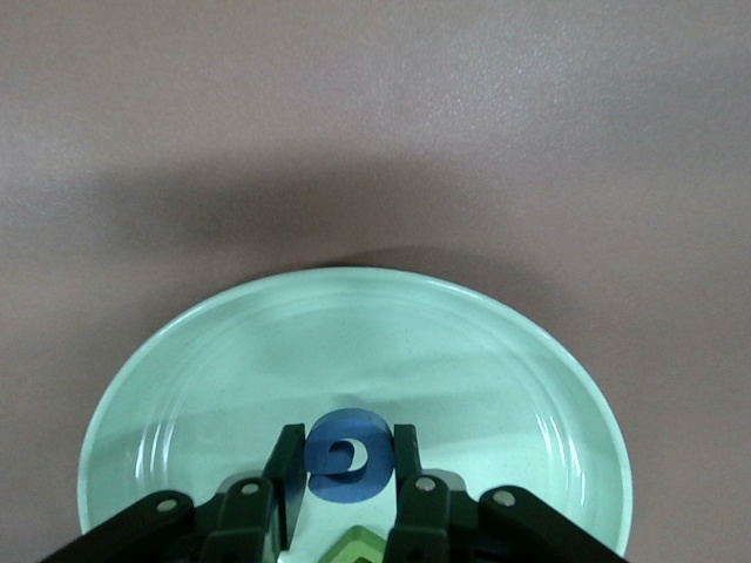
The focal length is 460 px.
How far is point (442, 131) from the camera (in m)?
0.150
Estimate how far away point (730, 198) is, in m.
0.155
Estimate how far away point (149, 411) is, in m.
0.166
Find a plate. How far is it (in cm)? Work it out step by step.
Location: (296, 346)
Endpoints: (104, 394), (613, 415)
Apparent size = sqrt((613 - 104)^2 + (415 - 394)^2) = 509 px
Real size: about 16.7 cm
Distance = focal length * real size / apparent size = 460 * 16.7 / 509 = 15.1 cm
